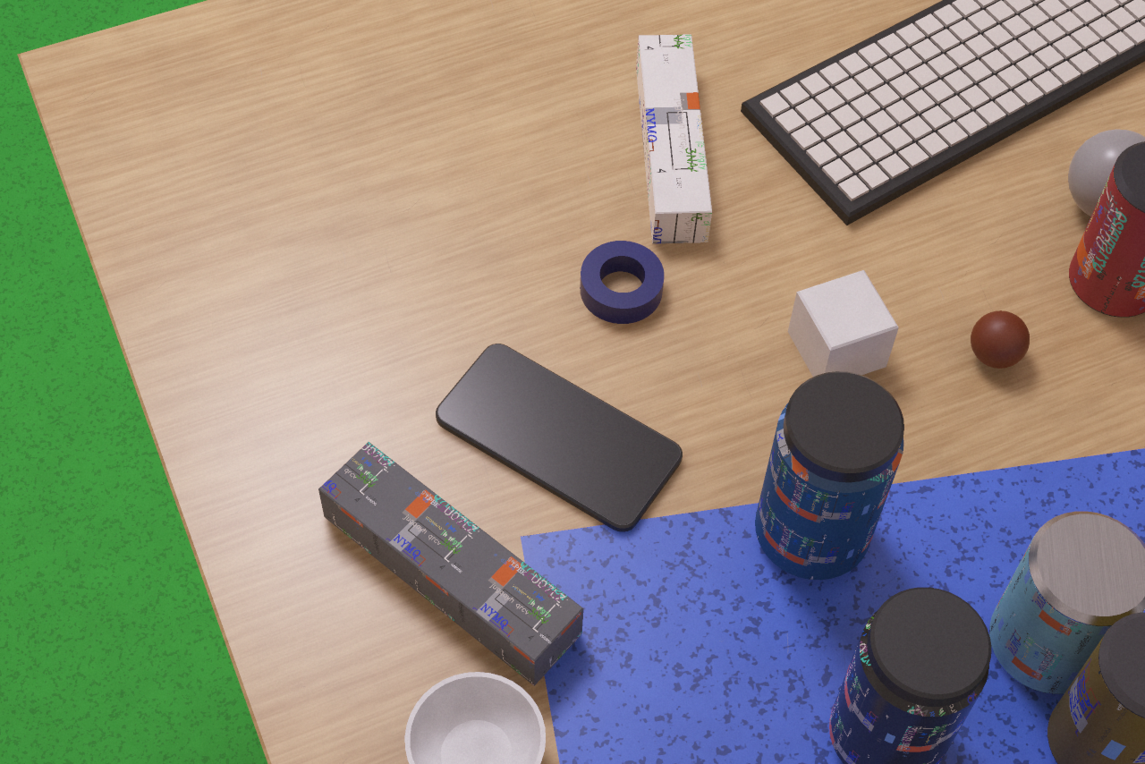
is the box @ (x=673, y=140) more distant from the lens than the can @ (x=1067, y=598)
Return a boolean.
True
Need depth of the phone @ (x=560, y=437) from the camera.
116.8 cm from the camera.
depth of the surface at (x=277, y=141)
The depth is 131.0 cm.
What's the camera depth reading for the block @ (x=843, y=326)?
Approximately 116.9 cm.
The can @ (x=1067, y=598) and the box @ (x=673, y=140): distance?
I'd say 45.5 cm.
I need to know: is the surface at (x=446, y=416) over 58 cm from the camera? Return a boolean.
True
